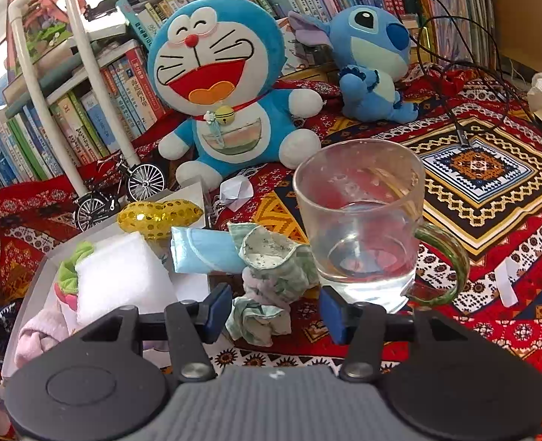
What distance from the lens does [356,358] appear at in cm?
6.0

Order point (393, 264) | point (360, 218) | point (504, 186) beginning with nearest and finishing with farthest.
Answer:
point (360, 218)
point (393, 264)
point (504, 186)

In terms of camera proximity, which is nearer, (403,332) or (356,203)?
(403,332)

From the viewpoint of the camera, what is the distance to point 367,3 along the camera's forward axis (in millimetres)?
399

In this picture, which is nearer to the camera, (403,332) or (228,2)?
(403,332)

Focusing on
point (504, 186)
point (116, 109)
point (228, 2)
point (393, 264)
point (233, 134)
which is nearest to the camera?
point (393, 264)

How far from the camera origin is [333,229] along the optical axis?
13.1 cm

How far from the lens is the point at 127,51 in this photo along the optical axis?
1.090 ft

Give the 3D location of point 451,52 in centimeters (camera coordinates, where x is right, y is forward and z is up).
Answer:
(35.4, 39.7, 33.4)

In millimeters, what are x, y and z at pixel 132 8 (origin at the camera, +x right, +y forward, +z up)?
(-229, 317, 343)

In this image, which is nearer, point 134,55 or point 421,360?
point 421,360

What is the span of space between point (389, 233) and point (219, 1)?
29.7 centimetres

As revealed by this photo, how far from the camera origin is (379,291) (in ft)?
0.51

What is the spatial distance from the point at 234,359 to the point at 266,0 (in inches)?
20.99

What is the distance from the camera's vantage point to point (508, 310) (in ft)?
0.44

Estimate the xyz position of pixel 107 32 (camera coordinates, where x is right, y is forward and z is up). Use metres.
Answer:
(-0.262, 0.315, 0.298)

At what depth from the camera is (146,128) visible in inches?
16.56

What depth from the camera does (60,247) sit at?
0.34 m

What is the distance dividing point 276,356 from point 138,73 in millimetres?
424

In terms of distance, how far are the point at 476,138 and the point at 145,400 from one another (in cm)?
41.1

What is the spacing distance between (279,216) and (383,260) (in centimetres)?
15.8

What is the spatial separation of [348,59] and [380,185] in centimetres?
26.9

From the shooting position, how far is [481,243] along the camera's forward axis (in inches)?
7.19
